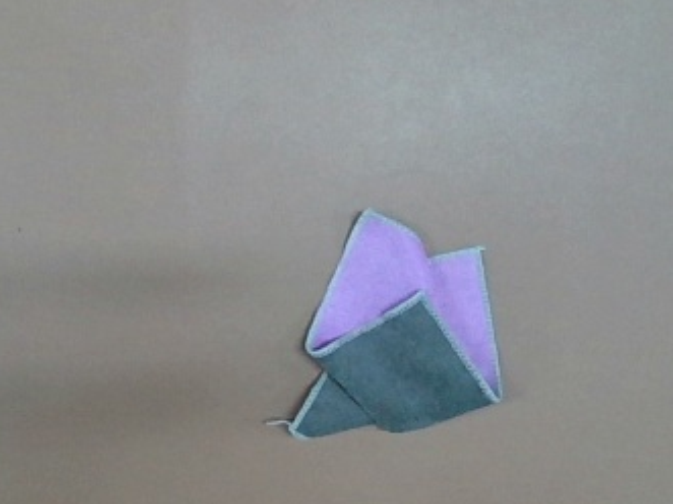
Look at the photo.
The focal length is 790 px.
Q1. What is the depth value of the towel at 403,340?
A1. Around 60.6 cm.

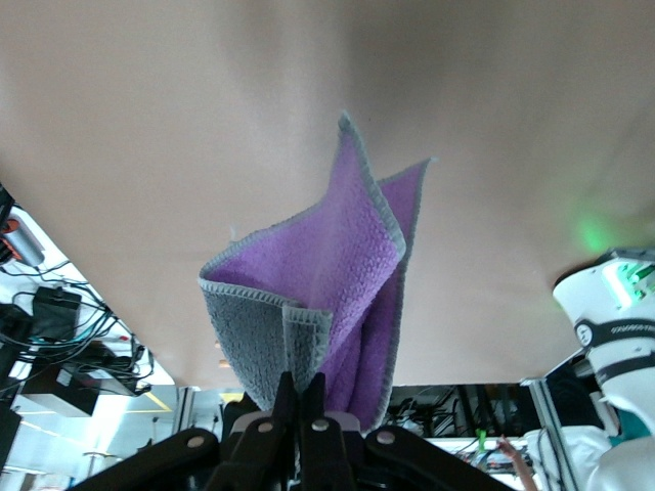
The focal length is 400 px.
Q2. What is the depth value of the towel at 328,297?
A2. Around 16.0 cm.

